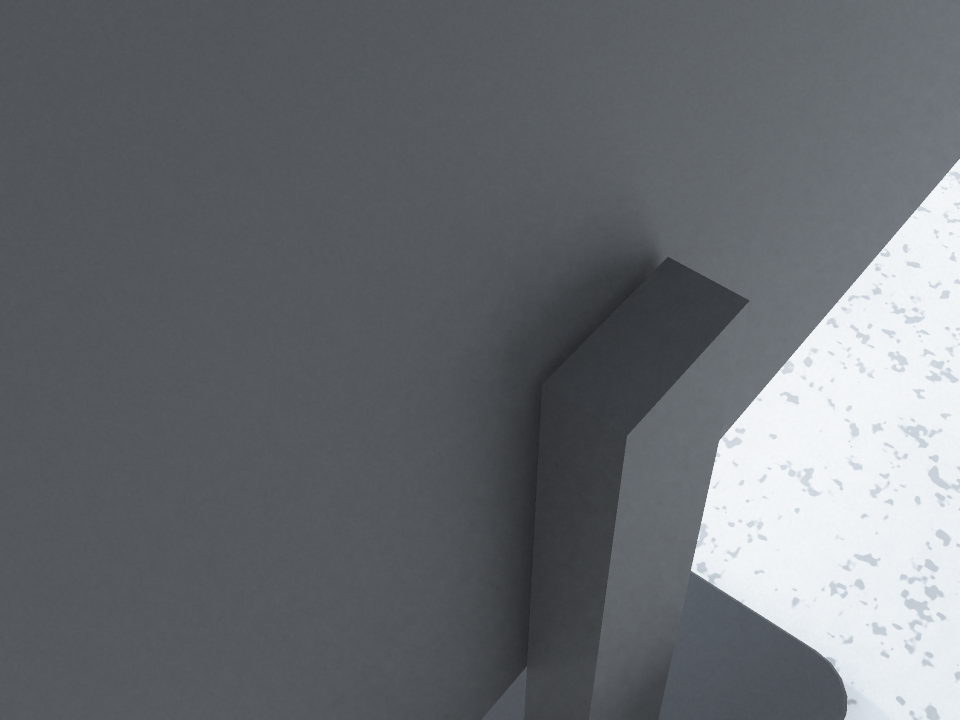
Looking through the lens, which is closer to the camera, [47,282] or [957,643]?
[47,282]

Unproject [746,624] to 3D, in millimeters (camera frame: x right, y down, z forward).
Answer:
(114, 114, 602)

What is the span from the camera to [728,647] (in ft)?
1.953

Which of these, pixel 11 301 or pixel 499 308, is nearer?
pixel 11 301

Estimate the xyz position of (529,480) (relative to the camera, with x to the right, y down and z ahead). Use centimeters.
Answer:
(1.3, 3.2, 37.1)

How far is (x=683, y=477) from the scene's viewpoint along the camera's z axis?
0.392 metres

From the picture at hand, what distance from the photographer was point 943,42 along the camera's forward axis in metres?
0.494

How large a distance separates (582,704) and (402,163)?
0.250 meters

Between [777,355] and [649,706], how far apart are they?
0.453ft

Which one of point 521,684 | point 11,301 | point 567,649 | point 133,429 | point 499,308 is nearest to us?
point 11,301

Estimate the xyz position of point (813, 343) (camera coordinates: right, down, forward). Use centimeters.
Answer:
(17.0, -0.8, 71.7)

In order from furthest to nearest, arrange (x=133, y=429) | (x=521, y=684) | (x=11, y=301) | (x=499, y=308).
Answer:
(x=521, y=684), (x=499, y=308), (x=133, y=429), (x=11, y=301)

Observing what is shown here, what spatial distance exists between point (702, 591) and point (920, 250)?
25.9cm

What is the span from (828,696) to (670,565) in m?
0.188

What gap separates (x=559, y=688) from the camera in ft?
1.462

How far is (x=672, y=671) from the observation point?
23.16 inches

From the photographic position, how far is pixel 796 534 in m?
0.643

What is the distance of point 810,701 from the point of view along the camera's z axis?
580mm

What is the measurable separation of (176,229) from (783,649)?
1.486 ft

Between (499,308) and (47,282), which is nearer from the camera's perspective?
(47,282)

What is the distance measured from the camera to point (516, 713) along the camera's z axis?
0.576 metres

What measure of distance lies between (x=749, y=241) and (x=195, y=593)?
228 mm

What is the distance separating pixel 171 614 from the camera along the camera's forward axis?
0.253m
